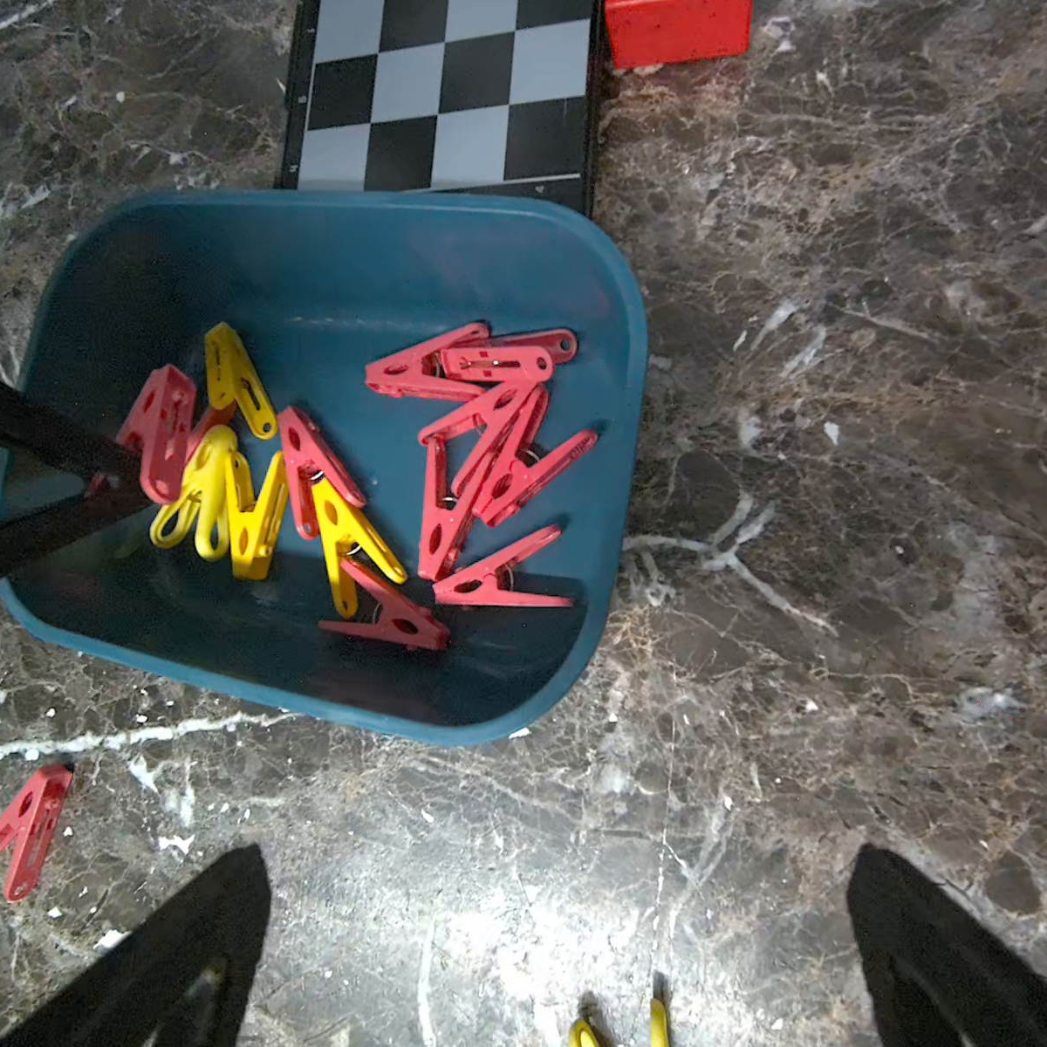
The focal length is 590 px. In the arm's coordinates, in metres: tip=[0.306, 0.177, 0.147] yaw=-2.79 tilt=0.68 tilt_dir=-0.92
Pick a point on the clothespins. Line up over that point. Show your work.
Clothespins: at (496, 434)
Where the gripper would land: (638, 747)
Offset right in the image: about -0.055 m
Offset up in the image: about 0.115 m
Image right, in the arm's axes = (cos(yaw), sin(yaw)) = (cos(-2.79), sin(-2.79)) = (-0.939, -0.344)
Image up, in the arm's axes = (-sin(yaw), cos(yaw)) = (0.344, -0.939)
Move = offset right * image right + offset up * image up = -0.055 * (-0.939, -0.344) + 0.115 * (0.344, -0.939) = (0.091, -0.089) m
New position = tip + move = (0.306, 0.177) + (0.091, -0.089) = (0.397, 0.088) m
Distance to move = sqrt(0.091^2 + (-0.089)^2) = 0.127 m
Already lined up (within 0.02 m)? 0.127 >= 0.02, so no
